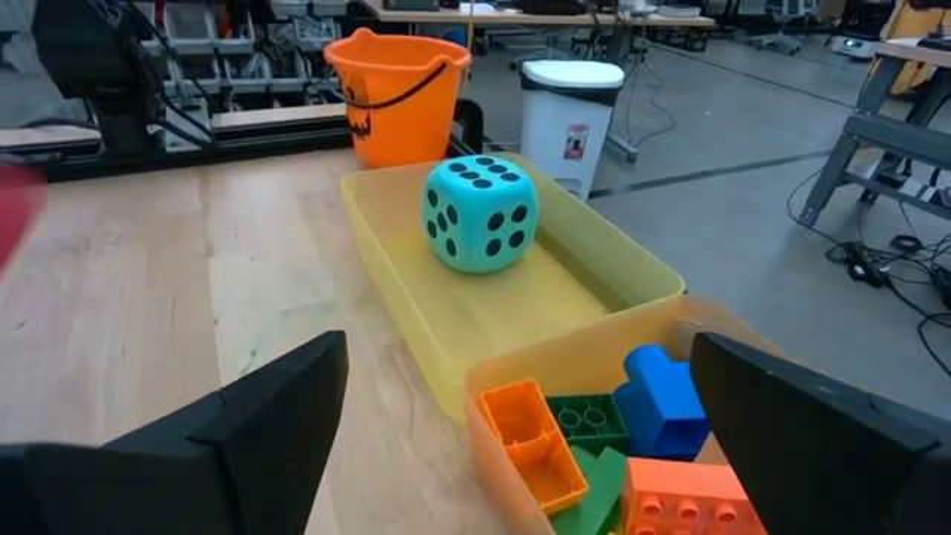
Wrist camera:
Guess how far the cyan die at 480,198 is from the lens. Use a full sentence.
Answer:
The distance from the camera to the cyan die at 480,198 comes out to 0.392 m.
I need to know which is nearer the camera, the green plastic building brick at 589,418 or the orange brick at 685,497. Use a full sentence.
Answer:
Of the green plastic building brick at 589,418 and the orange brick at 685,497, the camera is closer to the orange brick.
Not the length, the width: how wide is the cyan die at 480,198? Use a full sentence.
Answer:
Width-wise, the cyan die at 480,198 comes in at 0.105 m.
